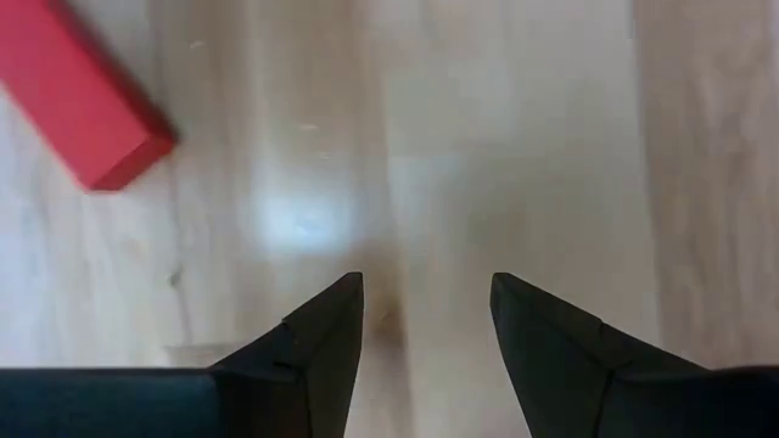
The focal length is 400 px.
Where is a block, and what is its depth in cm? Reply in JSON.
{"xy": [79, 104], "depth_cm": 12.3}
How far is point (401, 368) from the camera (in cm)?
13.6
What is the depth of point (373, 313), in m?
0.14
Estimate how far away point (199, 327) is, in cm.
13.7
